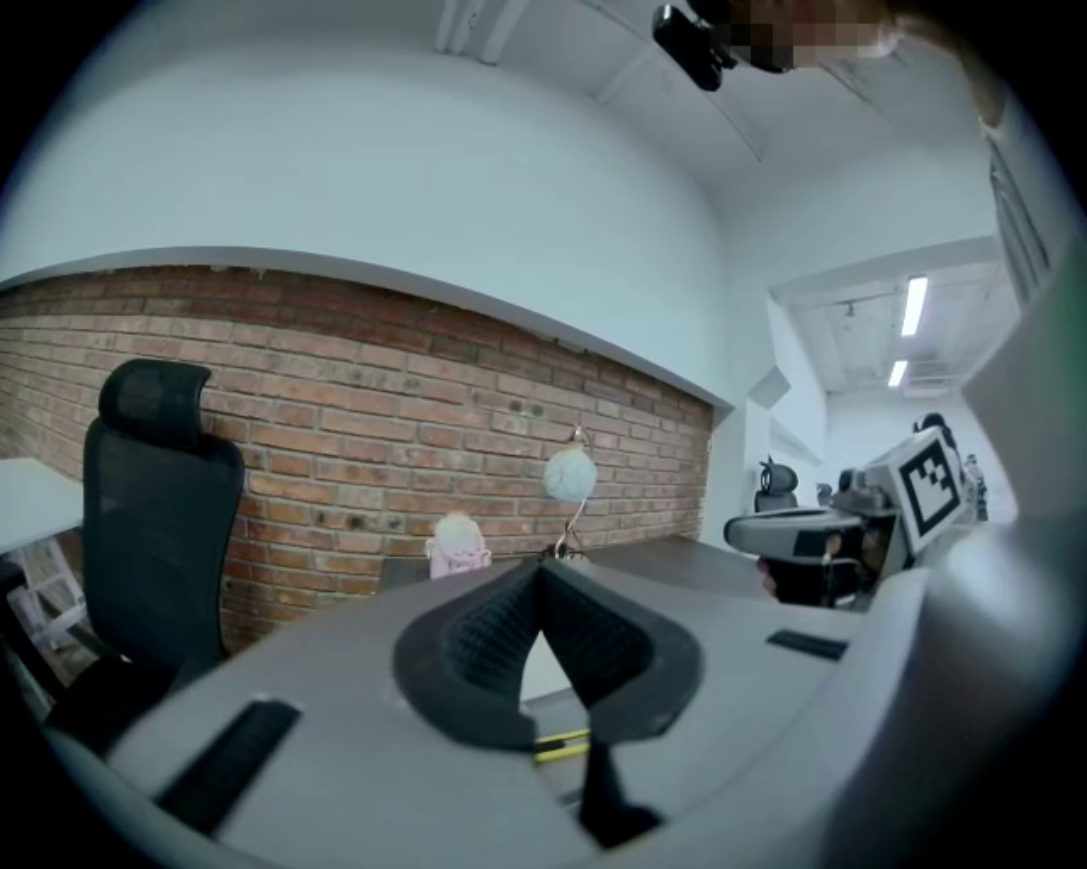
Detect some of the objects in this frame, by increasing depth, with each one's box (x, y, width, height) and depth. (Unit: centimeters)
1. pink plush toy: [426, 513, 65, 66], 47.2 cm
2. white desk lamp: [544, 426, 54, 132], 58.5 cm

